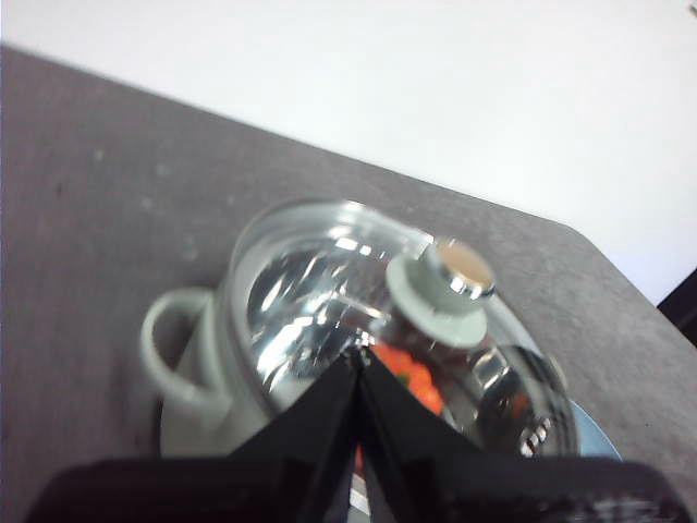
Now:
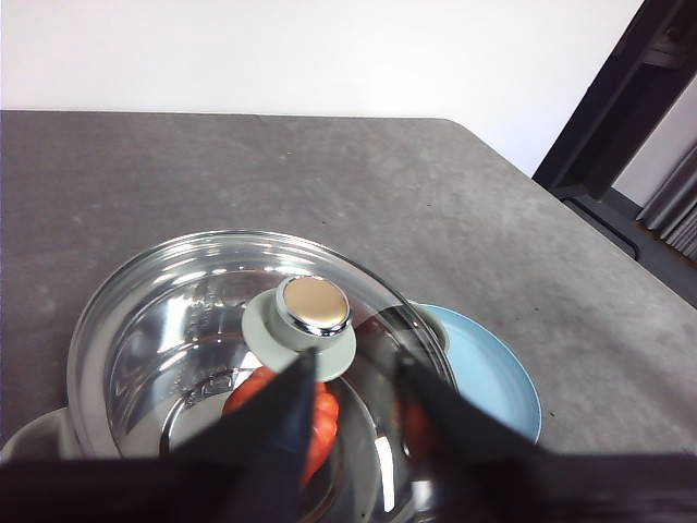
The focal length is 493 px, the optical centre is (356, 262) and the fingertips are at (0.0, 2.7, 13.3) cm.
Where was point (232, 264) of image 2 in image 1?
[377, 247]
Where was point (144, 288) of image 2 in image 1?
[299, 235]
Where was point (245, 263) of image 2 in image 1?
[387, 250]
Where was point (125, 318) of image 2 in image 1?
[280, 247]
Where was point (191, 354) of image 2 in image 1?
[314, 326]
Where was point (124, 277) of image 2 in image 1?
[286, 213]
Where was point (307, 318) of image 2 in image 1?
[454, 269]
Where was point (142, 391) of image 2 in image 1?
[269, 329]
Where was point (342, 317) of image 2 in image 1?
[483, 287]
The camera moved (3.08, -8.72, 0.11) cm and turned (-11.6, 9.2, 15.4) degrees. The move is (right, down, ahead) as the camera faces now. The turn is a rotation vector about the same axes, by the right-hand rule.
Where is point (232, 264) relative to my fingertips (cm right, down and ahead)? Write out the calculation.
In image 1: (377, 247)
Lens distortion: small
Without the rotation = (377, 247) rotated by (11.6, -9.2, -15.4) degrees = (279, 151)
Shift in y = 151 - 264 = -113 px
Pixels from centre = 151 - 262 = -111 px
Depth = (focal length * move down - pixels from centre * move ahead) / shift = (493 * (-8.72) - (-111) * 0.11) / (-113) = (-4298.96 - (-12.21)) / (-113) = -4286.75 / (-113) = 37.9 cm
Right of the camera = (x - centre x) * depth / focal length = (232 - 356) * 37.9 / 493 = -9.5 cm
Down from the camera = (y - centre y) * depth / focal length = (264 - 262) * 37.9 / 493 = 0.2 cm
From the fingertips = (right, down, depth) - fingertips = (-9.5, 0.2, 37.9) - (0.0, 2.7, 13.3) = (-9.5, -2.5, 24.6) cm
Is that point where the fingertips would close? no
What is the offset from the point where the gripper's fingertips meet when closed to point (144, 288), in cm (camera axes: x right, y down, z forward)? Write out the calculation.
In image 1: (299, 235)
Lens distortion: small
Without the rotation = (299, 235) rotated by (11.6, -9.2, -15.4) degrees = (195, 159)
Shift in y = 159 - 288 = -129 px
Pixels from centre = 159 - 262 = -103 px
Depth = (focal length * move down - pixels from centre * move ahead) / shift = (493 * (-8.72) - (-103) * 0.11) / (-129) = (-4298.96 - (-11.33)) / (-129) = -4287.63 / (-129) = 33.2 cm
Right of the camera = (x - centre x) * depth / focal length = (144 - 356) * 33.2 / 493 = -14.3 cm
Down from the camera = (y - centre y) * depth / focal length = (288 - 262) * 33.2 / 493 = 1.8 cm
From the fingertips = (right, down, depth) - fingertips = (-14.3, 1.8, 33.2) - (0.0, 2.7, 13.3) = (-14.3, -0.9, 19.9) cm
Is that point where the fingertips would close? no
